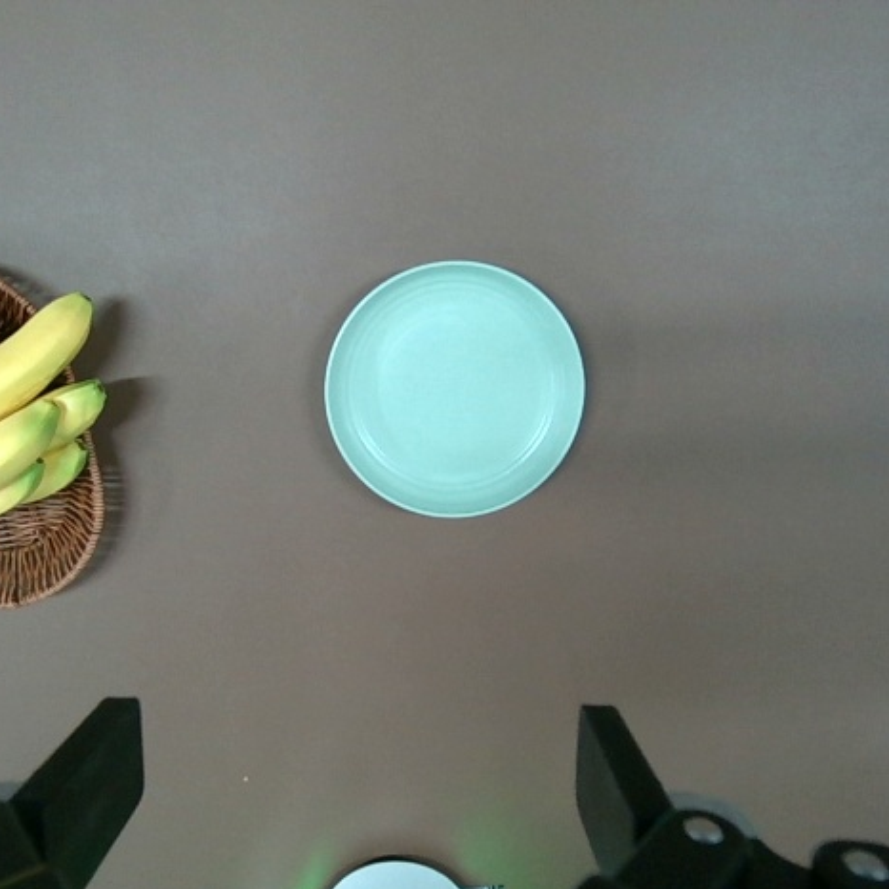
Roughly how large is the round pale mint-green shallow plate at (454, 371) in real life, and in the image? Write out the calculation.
True size: about 20.0 cm
Opposite edges: (325, 389), (584, 389)
Size in pixels = 584 - 325 = 259 px
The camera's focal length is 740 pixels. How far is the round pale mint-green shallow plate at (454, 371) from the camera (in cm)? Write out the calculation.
Depth = focal length * true size / size in pixels = 740 * 20.0 / 259 = 57.1 cm
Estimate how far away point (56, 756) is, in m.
0.12
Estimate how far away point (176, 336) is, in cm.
58.1
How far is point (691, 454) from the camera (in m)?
0.61
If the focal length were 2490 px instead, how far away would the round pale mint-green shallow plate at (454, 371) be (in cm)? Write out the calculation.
Depth = focal length * true size / size in pixels = 2490 * 20.0 / 259 = 192.3 cm
